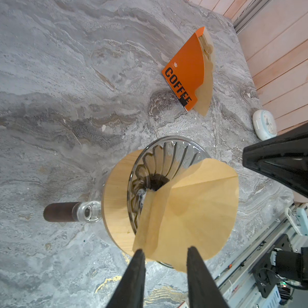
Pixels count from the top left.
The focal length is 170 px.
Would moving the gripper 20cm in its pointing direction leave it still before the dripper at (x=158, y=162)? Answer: No
